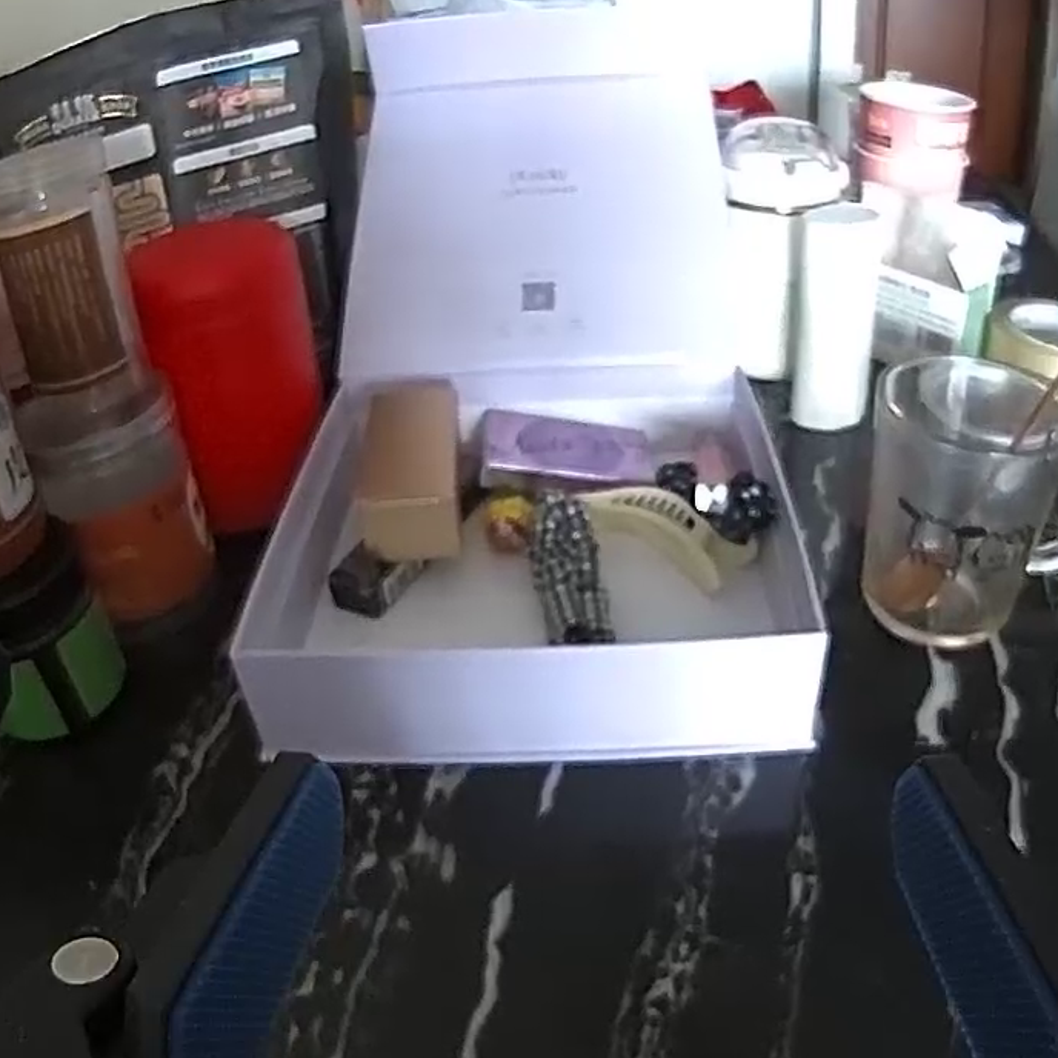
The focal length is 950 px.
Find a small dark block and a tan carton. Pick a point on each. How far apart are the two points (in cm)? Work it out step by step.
Small dark block: at (371, 582), depth ≈ 42.0 cm
Tan carton: at (409, 471), depth ≈ 42.8 cm
Gap in the image plane ≈ 5.3 cm
Depth gap = 42.8 − 42.0 = 0.8 cm
Total distance = √(gap in the image plane² + depth gap²) = √(5.3² + 0.8²) = 5.4 cm
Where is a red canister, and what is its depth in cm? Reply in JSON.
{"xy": [225, 371], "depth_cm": 43.2}
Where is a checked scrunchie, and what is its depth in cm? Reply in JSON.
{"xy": [571, 571], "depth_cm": 42.0}
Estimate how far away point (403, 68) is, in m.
0.57
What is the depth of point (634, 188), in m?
0.55
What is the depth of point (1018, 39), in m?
3.37
